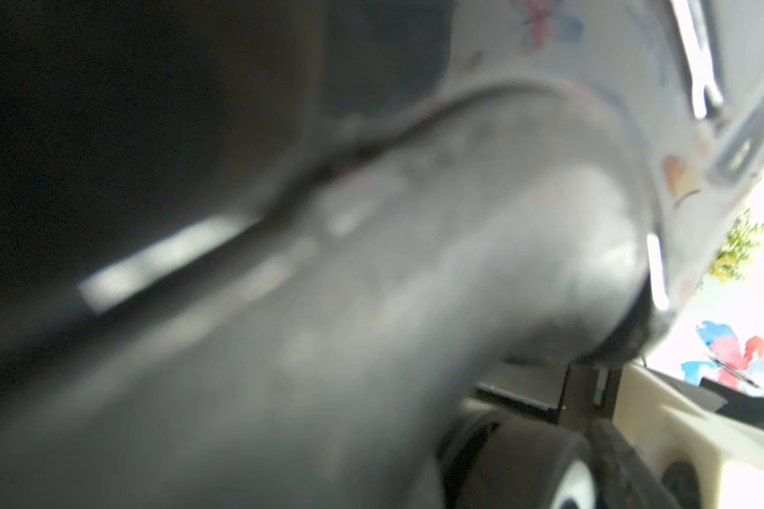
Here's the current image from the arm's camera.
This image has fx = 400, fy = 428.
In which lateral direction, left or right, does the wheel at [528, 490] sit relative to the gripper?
The lateral correction needed for the wheel at [528, 490] is to the right.
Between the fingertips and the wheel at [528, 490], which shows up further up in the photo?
In the photo, the fingertips appear further up.
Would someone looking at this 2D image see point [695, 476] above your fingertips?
No.
